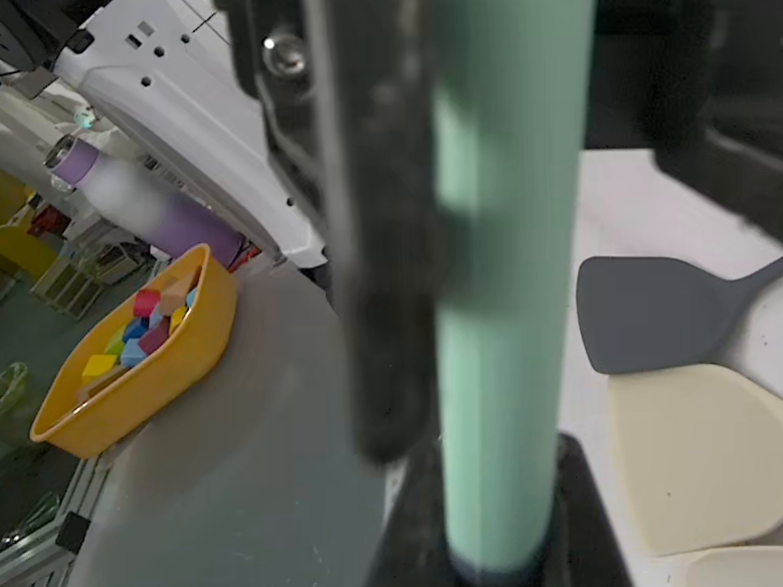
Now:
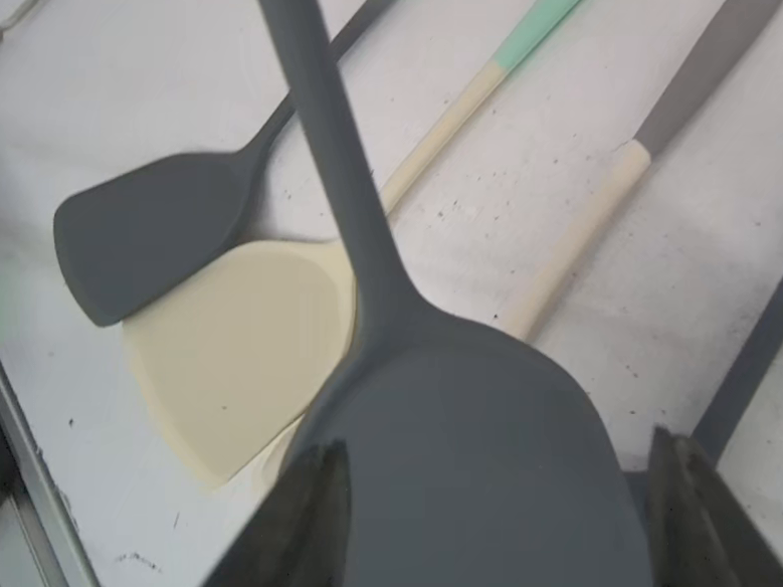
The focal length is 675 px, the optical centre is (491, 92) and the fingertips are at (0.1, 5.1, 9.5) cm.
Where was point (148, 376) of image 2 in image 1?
[619, 433]
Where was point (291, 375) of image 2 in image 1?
[734, 506]
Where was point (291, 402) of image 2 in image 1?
[729, 529]
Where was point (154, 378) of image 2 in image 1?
[623, 437]
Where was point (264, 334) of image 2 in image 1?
[716, 455]
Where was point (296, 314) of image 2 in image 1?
[749, 456]
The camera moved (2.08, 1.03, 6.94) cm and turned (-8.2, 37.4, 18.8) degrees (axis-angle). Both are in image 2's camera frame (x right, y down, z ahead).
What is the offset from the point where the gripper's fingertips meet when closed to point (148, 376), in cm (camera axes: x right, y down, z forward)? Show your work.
In image 1: (619, 433)
Lens distortion: small, but non-square pixels can throw off triangulation
Depth ~ 29.5 cm
Right of the camera ~ -15.0 cm
Down from the camera ~ 11.6 cm
Offset = (right, down, depth) - fingertips = (-15.0, 11.6, 29.5) - (0.1, 5.1, 9.5) = (-15.1, 6.5, 20.0) cm
Would closing now pinch that exact spot? no
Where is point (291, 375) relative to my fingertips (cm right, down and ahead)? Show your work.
In image 1: (734, 506)
Lens distortion: small, but non-square pixels can throw off triangulation
Depth ~ 29.7 cm
Right of the camera ~ -8.8 cm
Down from the camera ~ 11.6 cm
Offset = (right, down, depth) - fingertips = (-8.8, 11.6, 29.7) - (0.1, 5.1, 9.5) = (-8.9, 6.5, 20.2) cm
Would closing now pinch that exact spot? no
